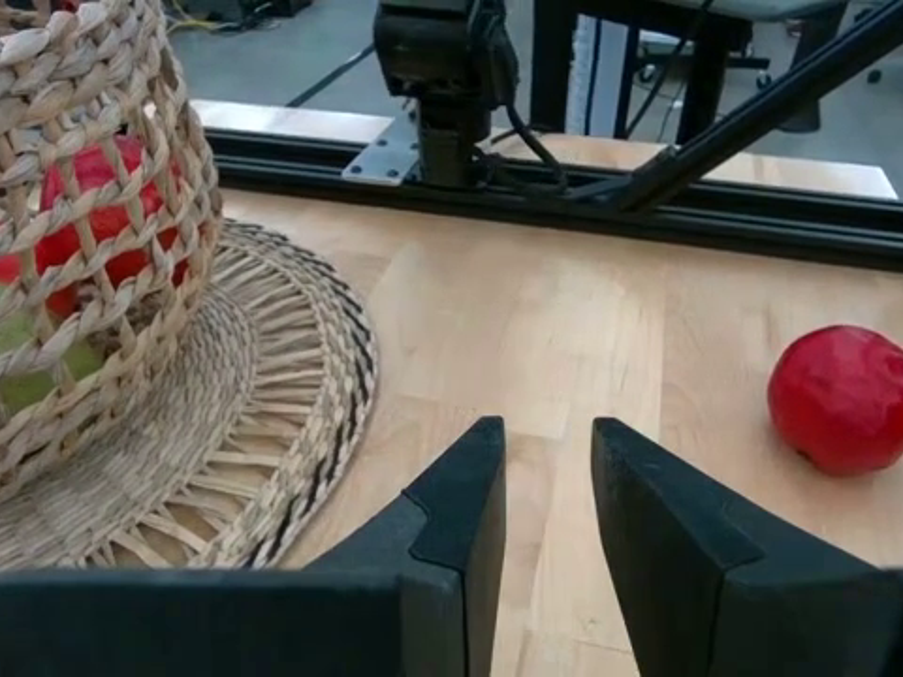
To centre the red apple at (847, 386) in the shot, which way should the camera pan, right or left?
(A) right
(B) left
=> A
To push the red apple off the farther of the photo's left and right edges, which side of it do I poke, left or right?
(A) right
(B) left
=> A
